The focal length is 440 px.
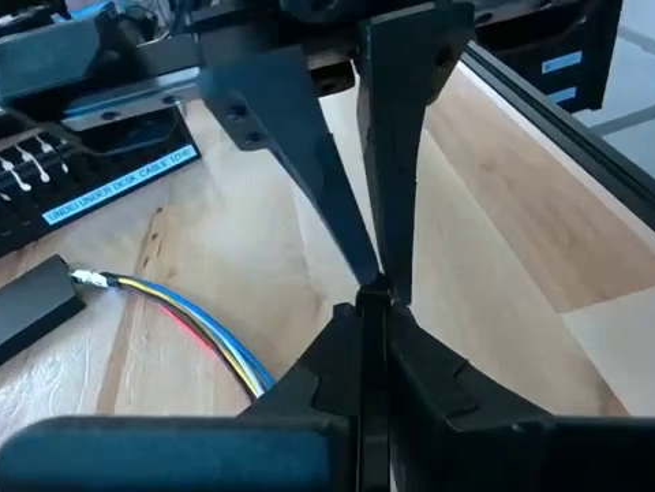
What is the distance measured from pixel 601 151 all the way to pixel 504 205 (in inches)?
2.38

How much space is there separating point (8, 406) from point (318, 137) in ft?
0.626

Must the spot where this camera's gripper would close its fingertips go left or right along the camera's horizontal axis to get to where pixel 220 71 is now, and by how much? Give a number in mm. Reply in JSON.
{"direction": "left", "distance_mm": 37}

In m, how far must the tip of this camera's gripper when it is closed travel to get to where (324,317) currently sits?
0.081

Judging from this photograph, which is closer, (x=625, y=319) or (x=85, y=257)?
(x=625, y=319)

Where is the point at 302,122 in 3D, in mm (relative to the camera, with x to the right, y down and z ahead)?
(-7, -33, 120)

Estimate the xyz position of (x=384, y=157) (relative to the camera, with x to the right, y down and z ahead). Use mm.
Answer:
(16, -24, 123)

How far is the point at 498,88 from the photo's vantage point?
0.287m

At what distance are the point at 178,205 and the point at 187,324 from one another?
104 mm

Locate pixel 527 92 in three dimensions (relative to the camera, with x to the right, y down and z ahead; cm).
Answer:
(12.4, -9.5, 27.4)

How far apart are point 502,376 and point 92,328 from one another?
7.52 inches

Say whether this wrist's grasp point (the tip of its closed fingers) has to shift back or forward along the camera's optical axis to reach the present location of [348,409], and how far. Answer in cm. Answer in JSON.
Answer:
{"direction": "back", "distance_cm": 5.1}

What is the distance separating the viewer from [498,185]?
22.0 centimetres

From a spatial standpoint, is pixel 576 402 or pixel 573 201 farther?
pixel 573 201

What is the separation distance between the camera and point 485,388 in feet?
0.213

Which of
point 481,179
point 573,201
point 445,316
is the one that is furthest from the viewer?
point 481,179

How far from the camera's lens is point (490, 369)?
0.505 feet

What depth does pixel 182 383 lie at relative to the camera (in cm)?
18.3

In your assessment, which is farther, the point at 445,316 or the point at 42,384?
the point at 42,384

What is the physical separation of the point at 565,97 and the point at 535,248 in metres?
0.433

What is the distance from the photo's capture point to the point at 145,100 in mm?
134

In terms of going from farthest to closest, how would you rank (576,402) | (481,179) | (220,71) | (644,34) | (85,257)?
(644,34)
(85,257)
(481,179)
(576,402)
(220,71)

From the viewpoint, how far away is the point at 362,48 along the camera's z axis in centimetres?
12.0

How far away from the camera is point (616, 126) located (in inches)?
61.09

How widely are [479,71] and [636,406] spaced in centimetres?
24.4

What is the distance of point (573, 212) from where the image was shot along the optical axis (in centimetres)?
19.5

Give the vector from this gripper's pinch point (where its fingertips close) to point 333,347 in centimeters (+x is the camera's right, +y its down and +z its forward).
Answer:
(-0.8, -0.2, -3.0)
